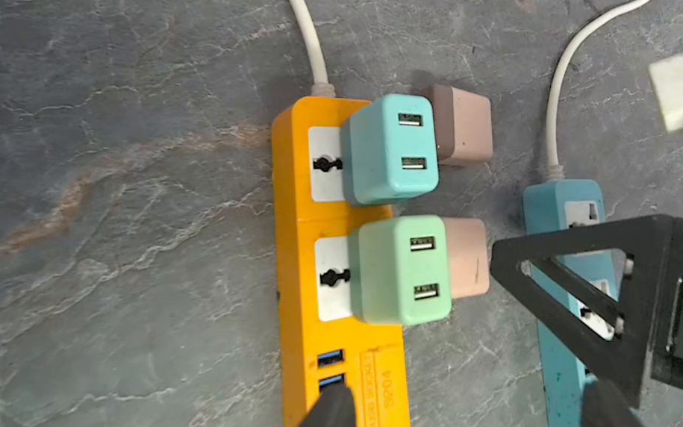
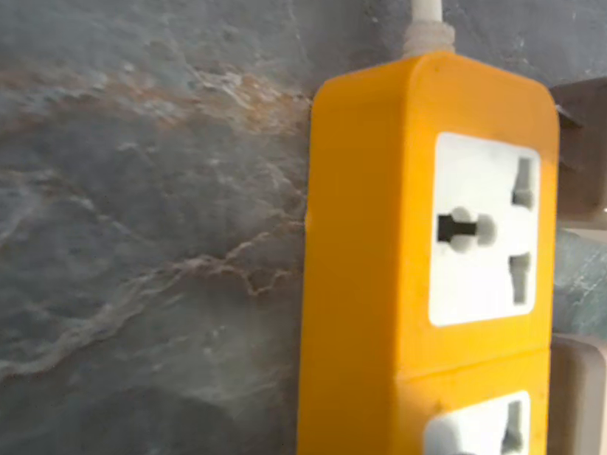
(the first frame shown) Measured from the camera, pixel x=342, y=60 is 11.5in away.
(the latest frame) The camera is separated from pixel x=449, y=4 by 5.2in.
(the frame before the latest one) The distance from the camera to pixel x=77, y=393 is 9.2in.
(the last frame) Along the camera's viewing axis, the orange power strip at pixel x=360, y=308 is 3.7in out.
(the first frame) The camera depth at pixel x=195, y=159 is 10.1in.
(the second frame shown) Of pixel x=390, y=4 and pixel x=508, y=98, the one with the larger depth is pixel x=390, y=4.
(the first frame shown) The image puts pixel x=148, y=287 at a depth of 9.7in.
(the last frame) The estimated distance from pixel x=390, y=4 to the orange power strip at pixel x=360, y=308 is 2.9in.
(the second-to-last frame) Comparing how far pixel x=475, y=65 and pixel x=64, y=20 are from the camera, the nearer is pixel x=64, y=20.
